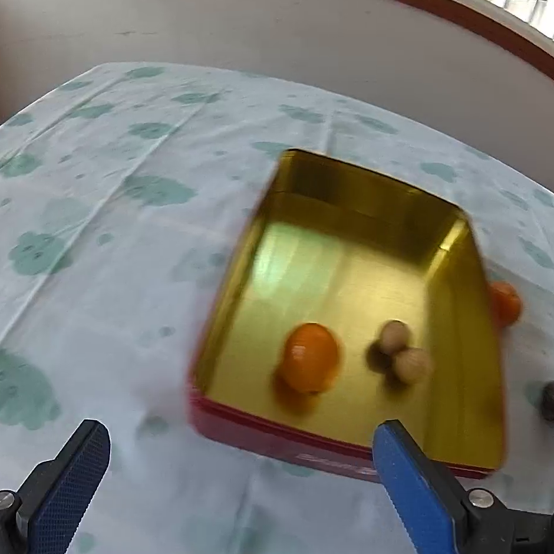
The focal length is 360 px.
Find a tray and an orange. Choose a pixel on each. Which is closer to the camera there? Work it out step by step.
Tray: at (343, 247), depth ≈ 28.9 cm
Orange: at (310, 348), depth ≈ 19.4 cm
Comparison: 19.4 < 28.9
Closer to the camera: orange
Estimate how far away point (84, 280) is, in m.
0.243
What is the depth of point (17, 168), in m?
0.319
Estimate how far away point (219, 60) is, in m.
0.903
